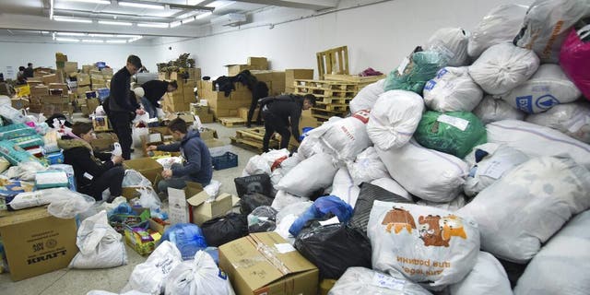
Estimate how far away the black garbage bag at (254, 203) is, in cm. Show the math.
Endpoints: (240, 211), (273, 198)
Physical size: about 30.5 cm
Size in the image = sqrt((273 - 240)^2 + (211 - 198)^2) = 35 px
Focal length: about 330 px
Depth = focal length * physical size / size in the image = 330 * 30.5 / 35 = 287.6 cm
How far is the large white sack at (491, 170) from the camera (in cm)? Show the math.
Endpoints: (463, 192), (523, 152)
Physical size: about 38.1 cm
Size in the image = sqrt((523 - 463)^2 + (192 - 152)^2) = 72 px
Depth = focal length * physical size / size in the image = 330 * 38.1 / 72 = 174.6 cm
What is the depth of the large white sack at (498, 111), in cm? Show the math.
Endpoints: (485, 95), (522, 119)
Physical size: about 29.3 cm
Size in the image = sqrt((522 - 485)^2 + (119 - 95)^2) = 44 px
Depth = focal length * physical size / size in the image = 330 * 29.3 / 44 = 219.8 cm
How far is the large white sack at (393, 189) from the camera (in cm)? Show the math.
Endpoints: (370, 181), (412, 200)
Physical size: about 29.5 cm
Size in the image = sqrt((412 - 370)^2 + (200 - 181)^2) = 46 px
Depth = focal length * physical size / size in the image = 330 * 29.5 / 46 = 211.6 cm
